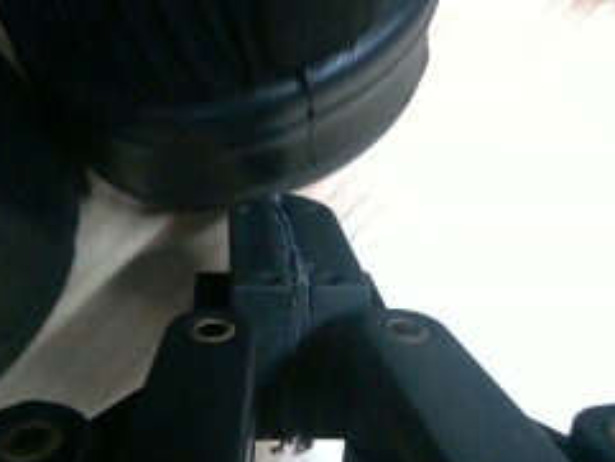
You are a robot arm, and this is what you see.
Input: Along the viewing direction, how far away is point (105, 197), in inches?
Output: About 4.9 inches.
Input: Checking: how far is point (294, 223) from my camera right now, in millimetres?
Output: About 93 millimetres.
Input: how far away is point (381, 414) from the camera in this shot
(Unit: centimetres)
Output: About 6.8 centimetres.
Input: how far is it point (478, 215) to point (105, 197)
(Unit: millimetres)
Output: About 87 millimetres.
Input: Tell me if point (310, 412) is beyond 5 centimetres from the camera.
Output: Yes.
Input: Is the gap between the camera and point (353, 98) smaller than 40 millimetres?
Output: No.
